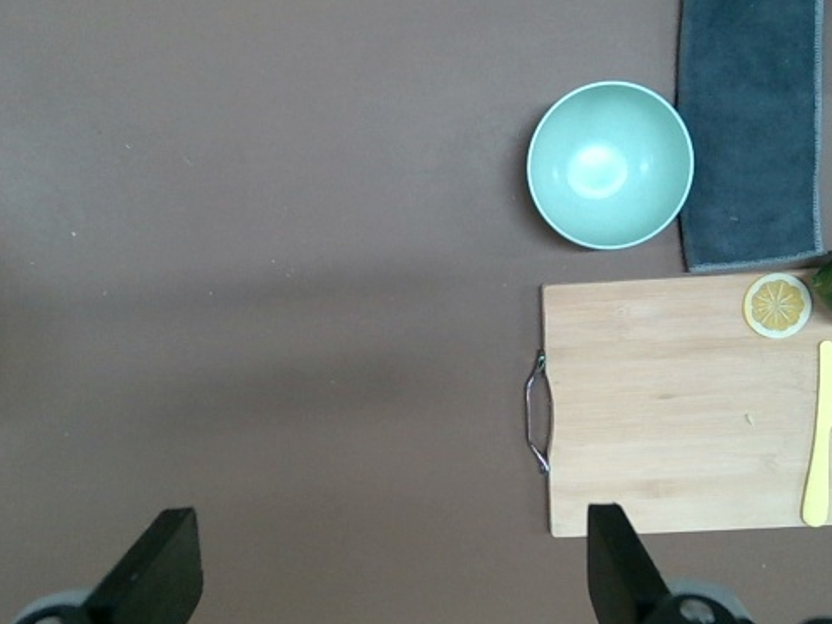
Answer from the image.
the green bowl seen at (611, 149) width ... 13.2 centimetres.
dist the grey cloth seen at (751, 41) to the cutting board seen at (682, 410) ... 32.5 centimetres.
